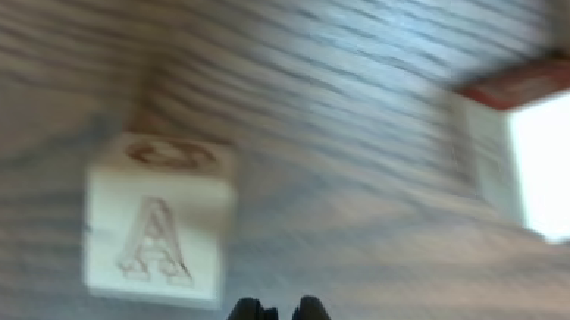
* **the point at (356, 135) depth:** 132mm
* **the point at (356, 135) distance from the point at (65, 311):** 101mm
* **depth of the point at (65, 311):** 141mm
